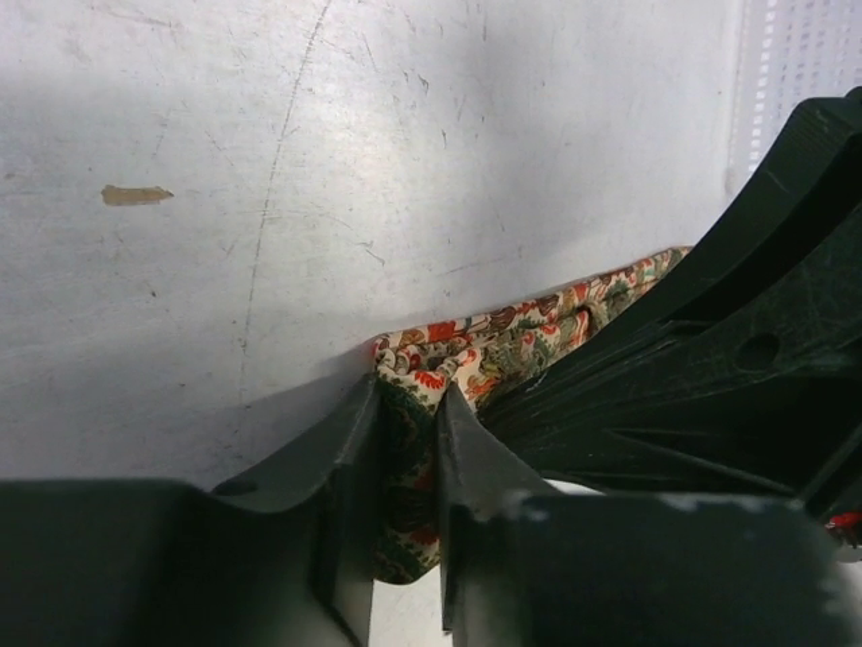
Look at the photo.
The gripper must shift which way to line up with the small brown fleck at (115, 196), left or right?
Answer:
The side of the gripper that the small brown fleck at (115, 196) is on is the left.
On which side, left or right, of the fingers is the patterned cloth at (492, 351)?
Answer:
To bring the tool in line with the patterned cloth at (492, 351), nudge it right.
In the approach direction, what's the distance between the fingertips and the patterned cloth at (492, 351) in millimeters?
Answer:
Ignoring sideways offset, the patterned cloth at (492, 351) is ahead of the fingertips along the tool axis by 22 mm.
